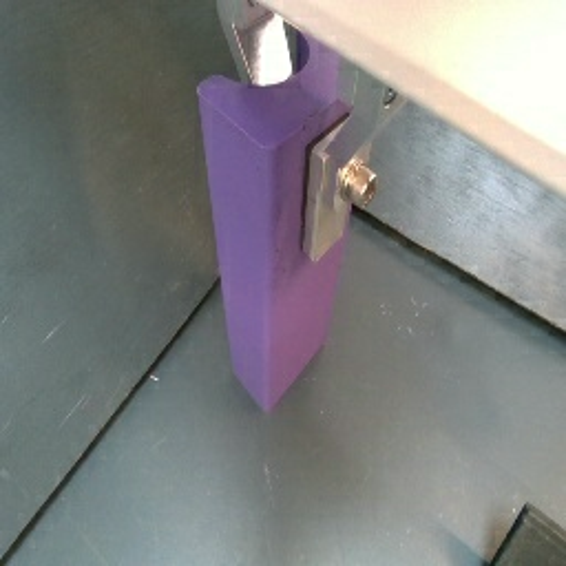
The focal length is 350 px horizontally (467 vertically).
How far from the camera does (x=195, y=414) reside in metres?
0.217

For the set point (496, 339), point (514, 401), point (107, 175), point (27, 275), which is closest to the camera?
point (27, 275)

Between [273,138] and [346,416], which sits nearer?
[273,138]

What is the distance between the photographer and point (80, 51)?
199 millimetres

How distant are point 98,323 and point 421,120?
0.850 feet

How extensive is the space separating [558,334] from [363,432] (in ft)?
0.532

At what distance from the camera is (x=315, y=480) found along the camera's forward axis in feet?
0.662

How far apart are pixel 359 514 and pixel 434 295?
0.137 metres

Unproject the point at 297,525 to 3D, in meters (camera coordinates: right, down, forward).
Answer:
(0.012, 0.100, 0.191)

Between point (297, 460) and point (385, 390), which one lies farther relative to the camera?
point (385, 390)

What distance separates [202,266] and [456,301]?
19.2cm

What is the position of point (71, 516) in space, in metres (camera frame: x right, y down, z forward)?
(-0.113, 0.096, 0.189)

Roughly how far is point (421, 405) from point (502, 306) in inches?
3.90

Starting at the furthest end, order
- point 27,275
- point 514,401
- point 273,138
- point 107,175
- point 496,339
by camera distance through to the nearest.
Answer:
point 496,339, point 514,401, point 107,175, point 27,275, point 273,138

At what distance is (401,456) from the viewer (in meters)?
0.209

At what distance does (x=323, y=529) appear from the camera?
190 mm

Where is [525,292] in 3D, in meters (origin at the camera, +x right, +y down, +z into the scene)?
(0.181, 0.004, 0.250)

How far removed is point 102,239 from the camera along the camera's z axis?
0.205 metres

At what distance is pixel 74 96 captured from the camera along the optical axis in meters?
0.197

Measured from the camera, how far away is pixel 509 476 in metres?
0.206

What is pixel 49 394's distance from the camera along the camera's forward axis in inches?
7.34

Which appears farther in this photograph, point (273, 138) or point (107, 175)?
point (107, 175)

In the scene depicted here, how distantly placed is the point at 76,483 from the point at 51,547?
2.4cm
